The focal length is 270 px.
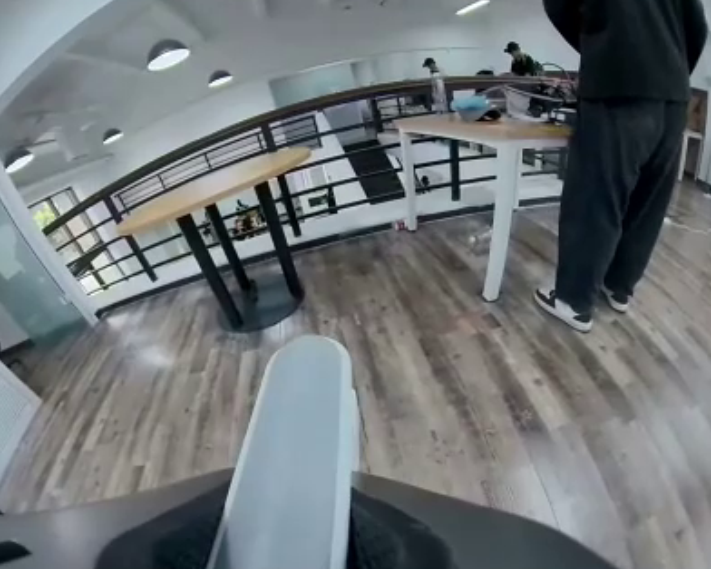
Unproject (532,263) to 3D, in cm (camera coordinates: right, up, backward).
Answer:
(100.0, 13.9, -152.0)

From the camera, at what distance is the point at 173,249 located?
2.11 m

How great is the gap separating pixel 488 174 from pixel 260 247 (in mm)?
1975

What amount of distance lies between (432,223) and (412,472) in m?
1.71

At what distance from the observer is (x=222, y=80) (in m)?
4.37

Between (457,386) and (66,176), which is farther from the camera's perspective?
(66,176)

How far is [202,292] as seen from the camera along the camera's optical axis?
1.77 m

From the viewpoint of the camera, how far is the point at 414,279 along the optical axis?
1.52 meters

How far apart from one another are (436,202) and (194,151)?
1769 mm

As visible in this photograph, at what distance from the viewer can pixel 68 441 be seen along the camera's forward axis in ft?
2.52

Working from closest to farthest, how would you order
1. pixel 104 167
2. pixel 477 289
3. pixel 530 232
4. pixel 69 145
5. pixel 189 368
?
pixel 189 368 < pixel 477 289 < pixel 530 232 < pixel 69 145 < pixel 104 167

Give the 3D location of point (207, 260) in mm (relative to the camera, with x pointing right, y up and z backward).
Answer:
(-659, 130, -1129)

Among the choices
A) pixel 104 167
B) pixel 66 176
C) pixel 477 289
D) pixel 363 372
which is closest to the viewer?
pixel 363 372

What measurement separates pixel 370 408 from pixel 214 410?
638 mm

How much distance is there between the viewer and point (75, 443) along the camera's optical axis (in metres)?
0.77

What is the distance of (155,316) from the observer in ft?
5.35

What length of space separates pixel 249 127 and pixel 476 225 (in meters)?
1.64

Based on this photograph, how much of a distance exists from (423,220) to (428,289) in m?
0.82

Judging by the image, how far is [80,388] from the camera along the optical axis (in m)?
1.08

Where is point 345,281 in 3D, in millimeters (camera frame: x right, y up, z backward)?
(-56, 17, -1603)

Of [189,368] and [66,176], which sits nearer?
[189,368]

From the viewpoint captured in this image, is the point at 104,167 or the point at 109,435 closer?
the point at 109,435

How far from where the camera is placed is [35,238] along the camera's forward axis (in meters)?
1.25
